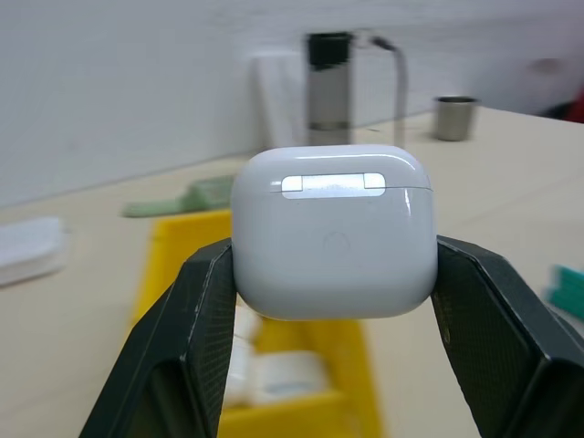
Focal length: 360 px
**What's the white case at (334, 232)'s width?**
5 cm

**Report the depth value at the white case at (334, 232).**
9 cm

